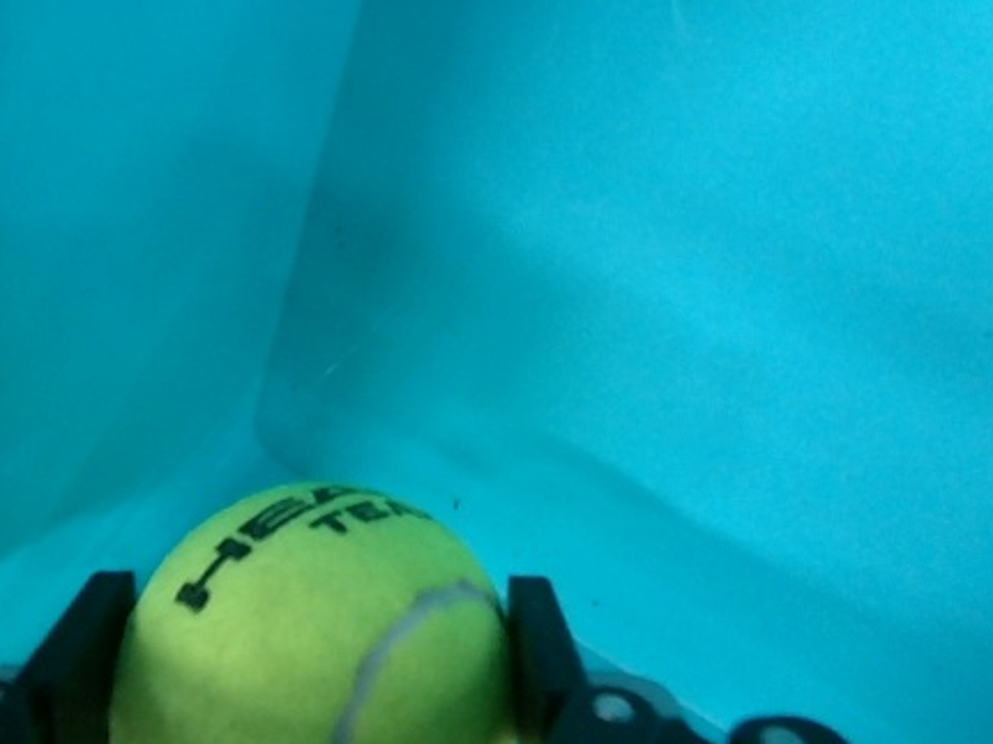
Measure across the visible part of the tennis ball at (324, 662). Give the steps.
Actual span ≈ 6.0 cm
Edge pixels: (118, 662), (510, 662)
Apparent span = 510 − 118 = 392 px
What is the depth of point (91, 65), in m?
0.12
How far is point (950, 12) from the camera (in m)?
0.13
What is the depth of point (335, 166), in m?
0.19
